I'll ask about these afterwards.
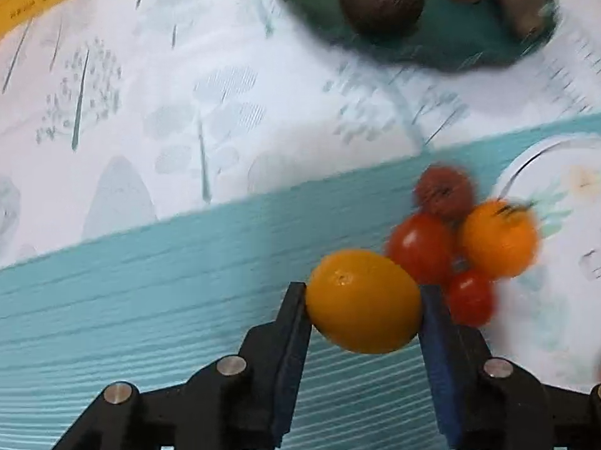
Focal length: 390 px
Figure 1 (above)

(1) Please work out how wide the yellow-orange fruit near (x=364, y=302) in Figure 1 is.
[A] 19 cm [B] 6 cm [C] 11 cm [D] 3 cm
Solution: D
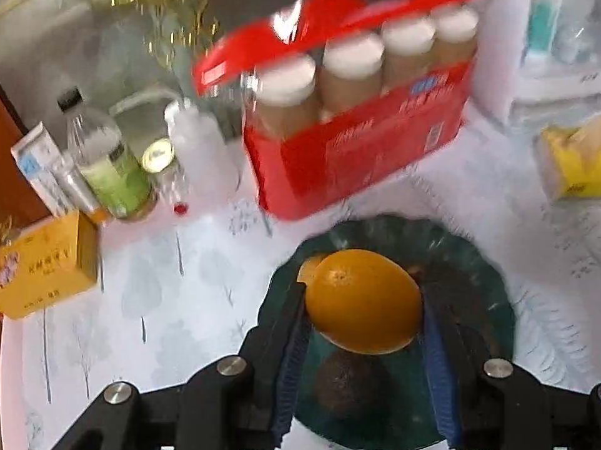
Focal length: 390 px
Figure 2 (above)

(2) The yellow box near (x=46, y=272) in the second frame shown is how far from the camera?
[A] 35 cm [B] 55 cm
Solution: A
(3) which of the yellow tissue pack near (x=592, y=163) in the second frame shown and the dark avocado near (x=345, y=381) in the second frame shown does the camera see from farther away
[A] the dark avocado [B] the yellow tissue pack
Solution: B
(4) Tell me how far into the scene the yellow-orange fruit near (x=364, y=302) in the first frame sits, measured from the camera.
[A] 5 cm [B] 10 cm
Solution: B
